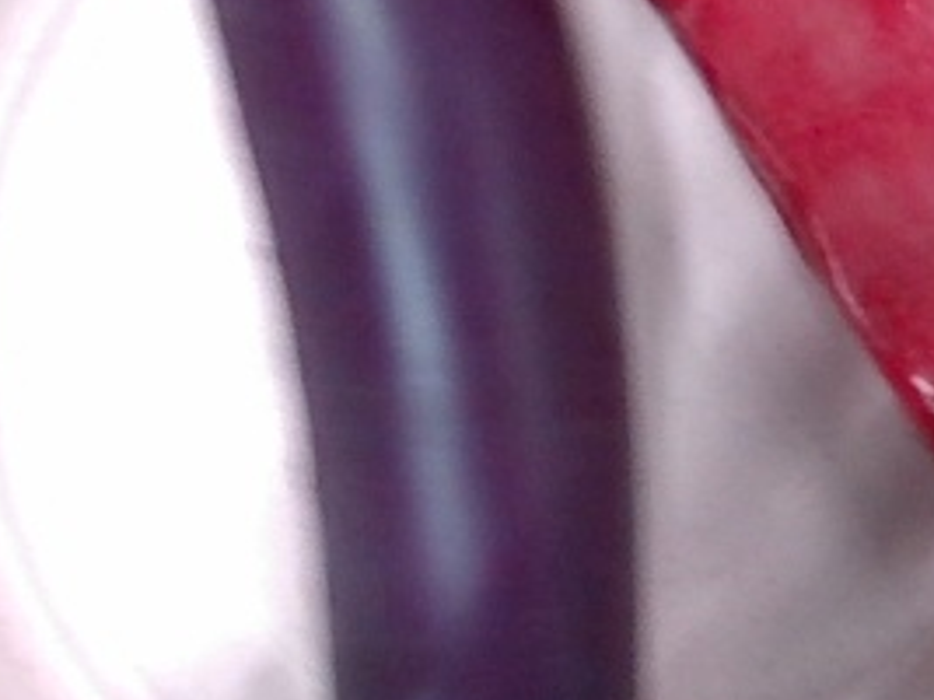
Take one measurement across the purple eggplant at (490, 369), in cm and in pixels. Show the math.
Real span ≈ 3.5 cm
Endpoints: (307, 395), (619, 351)
Span in pixels = √((619 − 307)² + (395 − 351)²) = 315 px
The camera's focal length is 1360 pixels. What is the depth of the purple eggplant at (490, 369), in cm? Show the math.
Depth = focal length × real span ÷ span in pixels = 1360 × 3.5 ÷ 315 = 15.1 cm
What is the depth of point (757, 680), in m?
0.19
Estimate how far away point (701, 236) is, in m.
0.18
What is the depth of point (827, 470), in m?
0.18
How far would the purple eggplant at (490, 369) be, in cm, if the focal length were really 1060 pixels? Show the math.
Depth = focal length × real span ÷ span in pixels = 1060 × 3.5 ÷ 315 = 11.8 cm
